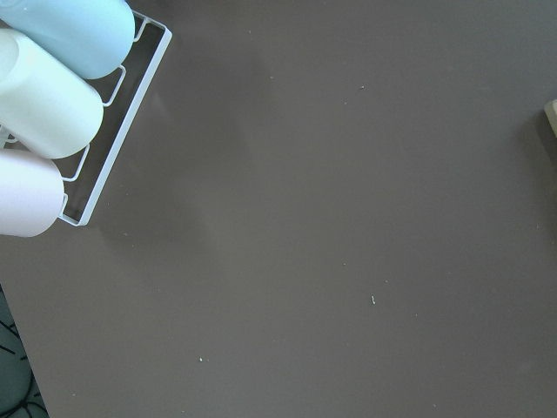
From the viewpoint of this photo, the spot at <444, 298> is 38.6 cm away.
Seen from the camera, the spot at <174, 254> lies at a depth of 42.4 cm.
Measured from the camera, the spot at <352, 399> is 39.9 cm away.
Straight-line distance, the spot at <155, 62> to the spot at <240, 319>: 28.0 cm.
